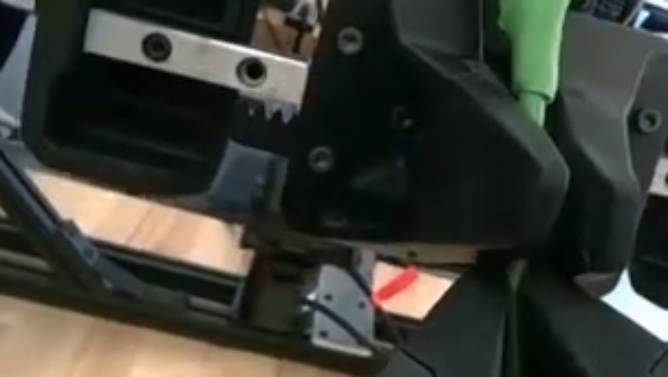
The spot at pixel (620,177) — depth?
Answer:
Seen from the camera, the spot at pixel (620,177) lies at a depth of 9.3 cm.
Not the pixel distance, the real one: how far is the spot at pixel (497,347) from the spot at pixel (120,98)?
Answer:
The actual distance between the spot at pixel (497,347) and the spot at pixel (120,98) is close to 12.1 cm.
Estimate how far from the lens the spot at pixel (602,338) is.
Answer:
Relative to the camera, the spot at pixel (602,338) sits at a depth of 7.5 cm.
I need to know which of the spot at pixel (214,102) and the spot at pixel (532,210) is farther from the camera.
Answer:
Of the two, the spot at pixel (214,102) and the spot at pixel (532,210), the farther is the spot at pixel (214,102).
distance camera the spot at pixel (497,347)
Answer:
The spot at pixel (497,347) appears at a camera distance of 7.5 cm.
how far away is the spot at pixel (122,347) from the camera in this shot
Answer:
From the viewpoint of this photo, the spot at pixel (122,347) is 56.0 cm away.
Calculate the distance from the spot at pixel (532,210) to the spot at pixel (620,177).
Answer:
Straight-line distance, the spot at pixel (532,210) to the spot at pixel (620,177): 1.4 cm.
need distance the spot at pixel (122,347) to the spot at pixel (214,102)
Answer:
Measured in 3D, the distance from the spot at pixel (122,347) to the spot at pixel (214,102) is 43.2 cm.
